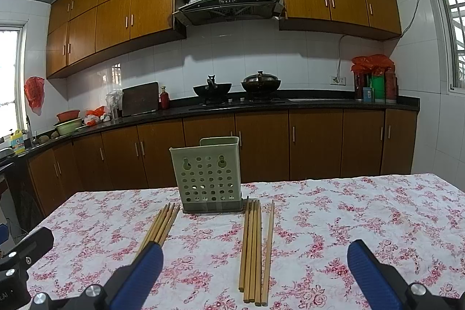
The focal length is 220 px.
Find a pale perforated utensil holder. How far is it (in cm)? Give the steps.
Pixel: (207, 171)
Opposite edges: (203, 138), (208, 212)
Size in the image = sqrt((208 - 203)**2 + (212 - 138)**2) = 74 px
Actual size ~ 15.7 cm
Depth = focal length * actual size / size in the image = 220 * 15.7 / 74 = 46.7 cm
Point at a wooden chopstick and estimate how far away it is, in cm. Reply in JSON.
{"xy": [272, 209], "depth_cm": 46.2}
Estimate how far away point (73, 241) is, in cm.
34.8
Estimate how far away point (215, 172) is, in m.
0.43
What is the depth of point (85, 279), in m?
0.26
